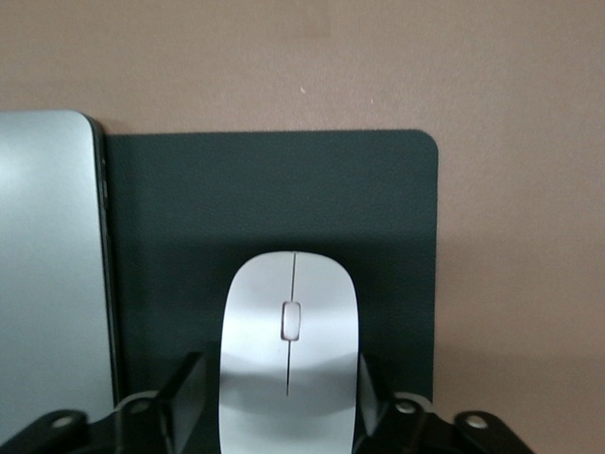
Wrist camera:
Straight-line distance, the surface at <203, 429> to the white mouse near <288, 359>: 0.064 m.
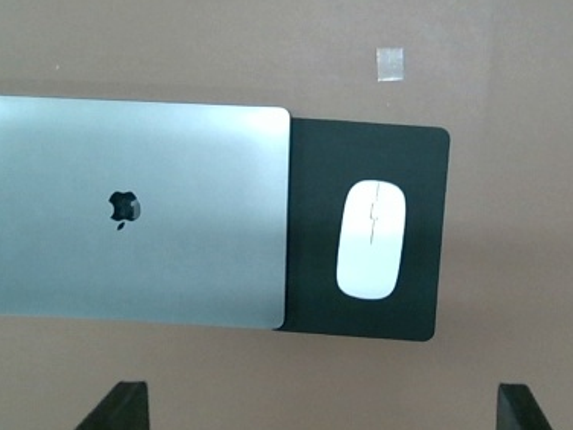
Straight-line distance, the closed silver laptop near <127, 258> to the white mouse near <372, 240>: 0.235 m.
